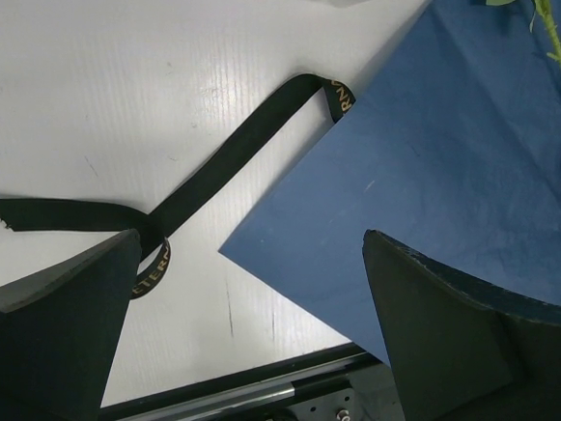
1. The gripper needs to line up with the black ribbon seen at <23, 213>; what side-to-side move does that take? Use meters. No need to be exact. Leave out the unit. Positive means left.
+0.16
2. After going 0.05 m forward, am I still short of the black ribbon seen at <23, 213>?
yep
